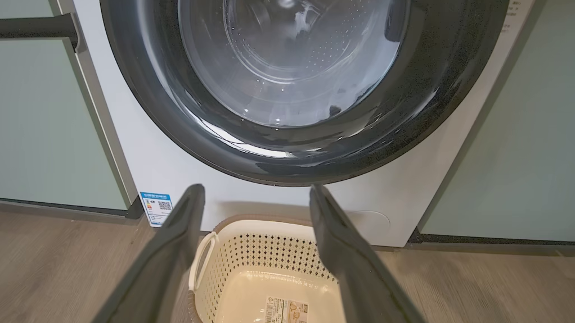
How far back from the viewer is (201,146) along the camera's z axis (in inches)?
17.42

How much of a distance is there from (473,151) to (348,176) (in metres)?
0.21

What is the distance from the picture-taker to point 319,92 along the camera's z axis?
1.387 ft

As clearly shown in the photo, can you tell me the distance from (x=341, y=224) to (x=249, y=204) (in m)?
0.50

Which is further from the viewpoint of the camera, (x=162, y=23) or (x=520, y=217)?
(x=520, y=217)

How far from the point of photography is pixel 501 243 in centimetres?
65.5

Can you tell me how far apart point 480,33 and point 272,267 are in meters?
0.52

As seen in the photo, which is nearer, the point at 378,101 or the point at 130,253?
the point at 378,101

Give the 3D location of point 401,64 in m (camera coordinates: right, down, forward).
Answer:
(0.147, -0.125, 0.367)

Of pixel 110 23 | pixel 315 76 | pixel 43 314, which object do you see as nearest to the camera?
pixel 110 23

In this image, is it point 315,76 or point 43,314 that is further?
point 43,314

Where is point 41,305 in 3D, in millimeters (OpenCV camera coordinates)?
(-493, 294, 504)

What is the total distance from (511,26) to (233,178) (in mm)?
464

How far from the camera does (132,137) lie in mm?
473

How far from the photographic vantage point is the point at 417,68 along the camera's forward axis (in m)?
0.36

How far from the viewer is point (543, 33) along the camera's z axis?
35.9cm

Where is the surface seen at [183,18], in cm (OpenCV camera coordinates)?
(-14.3, -19.7, 36.3)

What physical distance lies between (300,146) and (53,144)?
470mm

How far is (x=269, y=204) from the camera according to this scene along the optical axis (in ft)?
1.86

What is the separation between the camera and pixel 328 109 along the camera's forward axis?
42.8 centimetres

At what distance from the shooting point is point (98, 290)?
0.54 meters

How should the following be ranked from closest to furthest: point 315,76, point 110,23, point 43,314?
point 110,23 < point 315,76 < point 43,314

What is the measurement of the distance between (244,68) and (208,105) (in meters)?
0.08
